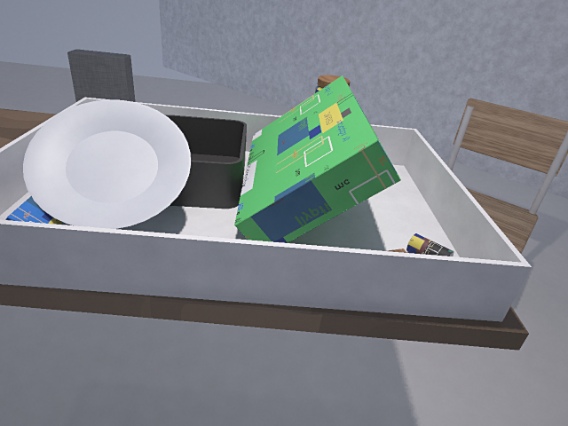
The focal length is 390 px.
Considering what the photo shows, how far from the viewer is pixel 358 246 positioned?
0.511 metres

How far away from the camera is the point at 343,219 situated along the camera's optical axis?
1.851ft

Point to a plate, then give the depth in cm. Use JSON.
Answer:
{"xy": [106, 164], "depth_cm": 47.6}

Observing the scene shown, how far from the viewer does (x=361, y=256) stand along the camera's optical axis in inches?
14.85

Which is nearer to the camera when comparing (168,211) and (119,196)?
(119,196)

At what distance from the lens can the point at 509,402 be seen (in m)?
1.406

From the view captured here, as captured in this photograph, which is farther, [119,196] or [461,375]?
[461,375]

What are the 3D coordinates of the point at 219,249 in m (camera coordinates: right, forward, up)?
(-0.061, 0.375, -0.035)

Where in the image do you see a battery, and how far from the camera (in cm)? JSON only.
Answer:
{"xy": [427, 247], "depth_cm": 48.4}

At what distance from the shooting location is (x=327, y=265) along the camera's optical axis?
15.10 inches

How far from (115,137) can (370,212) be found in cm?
36.6

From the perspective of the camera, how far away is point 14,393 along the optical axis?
1262 millimetres

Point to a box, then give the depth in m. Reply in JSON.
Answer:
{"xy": [311, 167], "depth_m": 0.442}

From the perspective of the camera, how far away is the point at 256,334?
156.2cm

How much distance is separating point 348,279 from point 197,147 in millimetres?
416

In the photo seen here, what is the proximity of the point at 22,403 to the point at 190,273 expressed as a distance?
124.0 centimetres

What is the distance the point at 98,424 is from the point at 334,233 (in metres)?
1.112

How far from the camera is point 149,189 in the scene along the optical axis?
0.470 m

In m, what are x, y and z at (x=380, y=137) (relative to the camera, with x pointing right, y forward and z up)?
(0.178, 0.727, 0.140)
